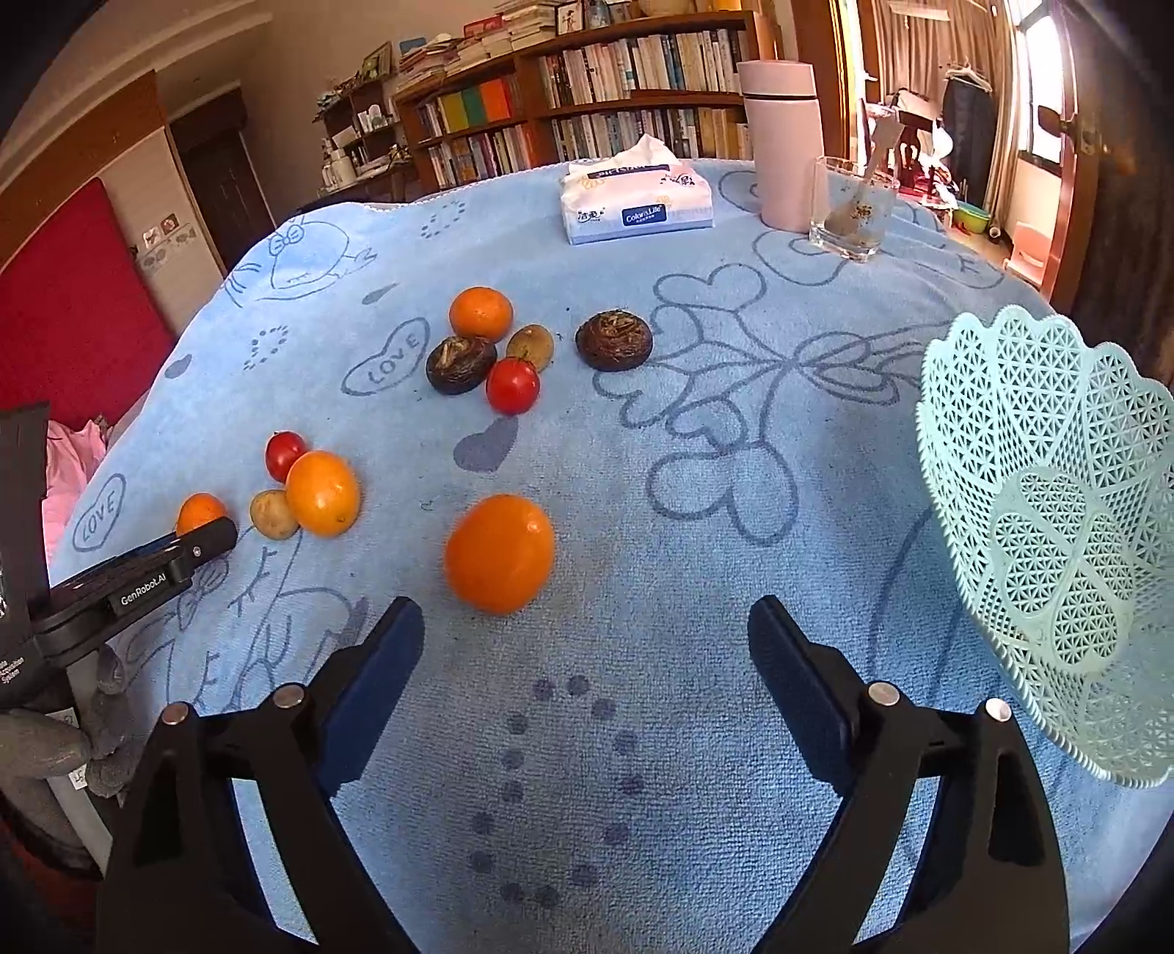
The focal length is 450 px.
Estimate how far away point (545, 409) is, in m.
0.220
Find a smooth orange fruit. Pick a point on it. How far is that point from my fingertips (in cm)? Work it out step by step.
Where the fingertips would meet: at (585, 605), depth: about 12.9 cm
Smooth orange fruit: at (499, 555), depth: about 14.2 cm
Ahead = object depth - fingertip depth = 14.2 - 12.9 = 1.3 cm
Right of the fingertips: about -2.7 cm
Down from the fingertips: about -1.3 cm
Distance = sqrt(ahead^2 + right^2 + down^2) = sqrt(1.3^2 + (-2.7)^2 + (-1.3)^2) = 3.3 cm
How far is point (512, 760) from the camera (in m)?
0.120
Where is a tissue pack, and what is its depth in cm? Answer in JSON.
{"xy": [642, 190], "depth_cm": 31.1}
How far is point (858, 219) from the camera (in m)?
0.254
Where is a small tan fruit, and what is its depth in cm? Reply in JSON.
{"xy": [271, 514], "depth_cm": 18.4}
